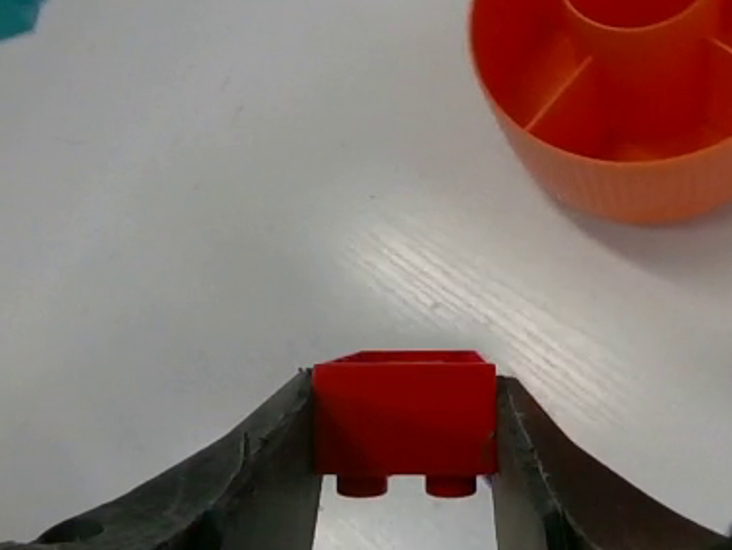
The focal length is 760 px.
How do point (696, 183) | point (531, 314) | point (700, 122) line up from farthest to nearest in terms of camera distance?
1. point (531, 314)
2. point (700, 122)
3. point (696, 183)

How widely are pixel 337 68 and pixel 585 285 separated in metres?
0.208

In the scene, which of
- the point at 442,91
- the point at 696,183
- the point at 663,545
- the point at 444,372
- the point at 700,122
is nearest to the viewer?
the point at 663,545

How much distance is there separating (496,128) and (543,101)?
0.041 m

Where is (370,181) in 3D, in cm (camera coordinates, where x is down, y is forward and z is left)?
(-5.4, 44.2, -0.4)

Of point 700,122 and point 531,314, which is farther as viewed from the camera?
point 531,314

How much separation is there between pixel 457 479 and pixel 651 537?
0.060m

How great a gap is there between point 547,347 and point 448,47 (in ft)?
0.622

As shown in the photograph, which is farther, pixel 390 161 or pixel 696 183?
pixel 390 161

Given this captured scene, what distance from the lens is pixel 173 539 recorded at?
72 millimetres

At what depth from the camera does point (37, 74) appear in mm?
576

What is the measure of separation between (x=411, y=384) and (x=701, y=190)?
23.3 cm

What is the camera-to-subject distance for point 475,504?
1.204 feet

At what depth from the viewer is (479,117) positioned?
0.427m

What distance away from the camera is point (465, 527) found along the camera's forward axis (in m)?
0.365

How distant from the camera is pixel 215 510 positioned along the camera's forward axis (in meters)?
0.084

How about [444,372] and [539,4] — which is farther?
[539,4]

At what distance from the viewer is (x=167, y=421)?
0.448 meters

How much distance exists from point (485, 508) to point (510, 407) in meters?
0.262

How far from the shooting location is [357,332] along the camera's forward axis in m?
0.418

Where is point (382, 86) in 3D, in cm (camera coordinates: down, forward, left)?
(-11.2, 45.8, -1.1)

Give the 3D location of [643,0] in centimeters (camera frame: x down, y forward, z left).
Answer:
(-12.0, 32.5, -12.1)

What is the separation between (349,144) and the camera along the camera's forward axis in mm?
455
